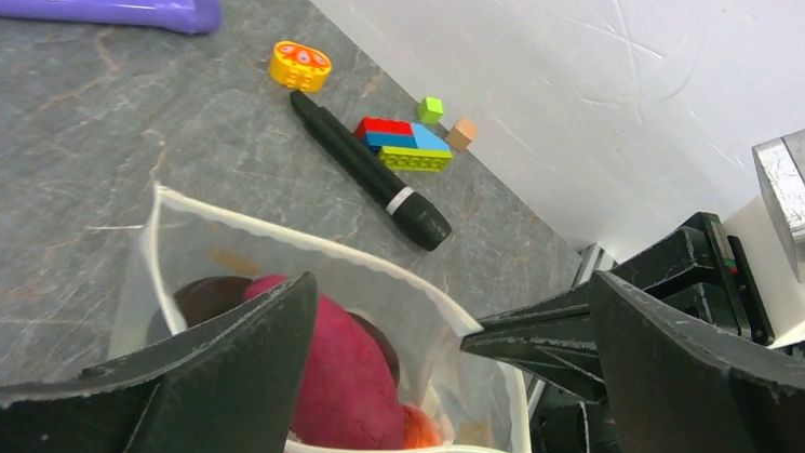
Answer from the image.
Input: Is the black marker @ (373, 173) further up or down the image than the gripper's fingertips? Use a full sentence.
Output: The black marker @ (373, 173) is further up in the image.
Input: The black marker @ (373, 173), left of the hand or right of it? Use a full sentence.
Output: The side of the gripper that the black marker @ (373, 173) is on is the left.
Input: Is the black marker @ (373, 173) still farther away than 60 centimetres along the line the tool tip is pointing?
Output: No
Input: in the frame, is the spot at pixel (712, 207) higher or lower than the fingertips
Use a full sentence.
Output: In the frame, the spot at pixel (712, 207) appears higher than the fingertips.
